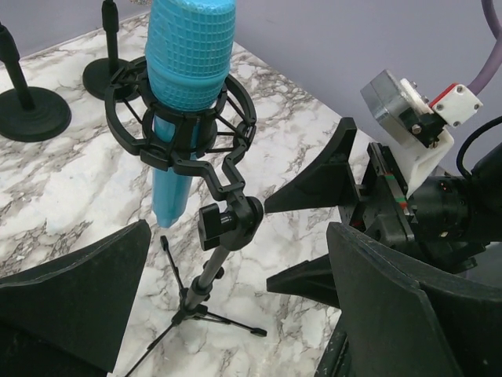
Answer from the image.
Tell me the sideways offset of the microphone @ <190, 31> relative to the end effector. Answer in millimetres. 22 millimetres left, approximately.
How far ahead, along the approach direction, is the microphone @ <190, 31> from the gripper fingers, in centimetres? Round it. That'd be 6 centimetres.
